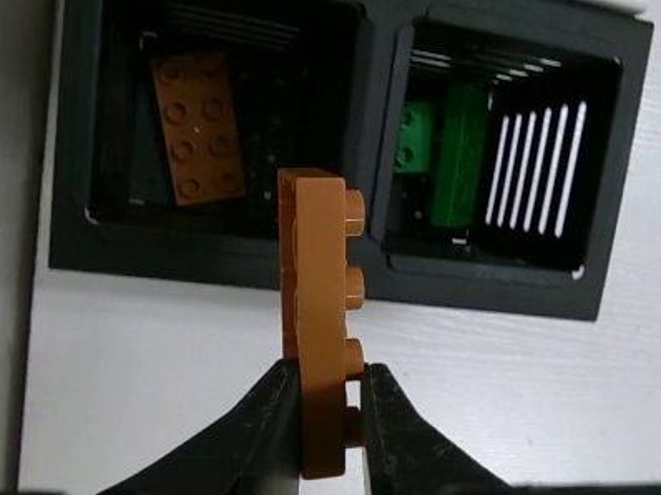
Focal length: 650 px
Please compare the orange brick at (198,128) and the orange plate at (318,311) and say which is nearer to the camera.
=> The orange plate, I think.
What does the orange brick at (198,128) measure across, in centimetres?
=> Close to 3.3 cm.
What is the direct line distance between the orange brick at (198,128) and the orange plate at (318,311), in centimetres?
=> Somewhere around 18.1 cm.
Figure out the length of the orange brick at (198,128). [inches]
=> Around 2.6 in, longest side.
